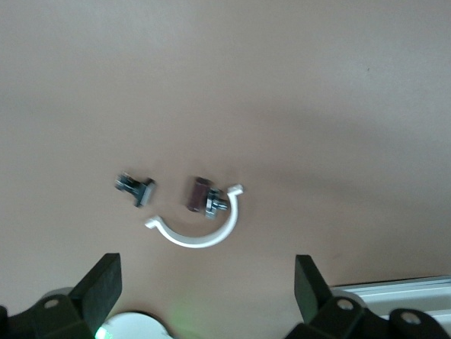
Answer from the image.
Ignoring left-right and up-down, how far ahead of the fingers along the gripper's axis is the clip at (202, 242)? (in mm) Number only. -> 417
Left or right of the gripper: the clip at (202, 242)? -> left
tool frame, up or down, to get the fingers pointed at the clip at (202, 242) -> down
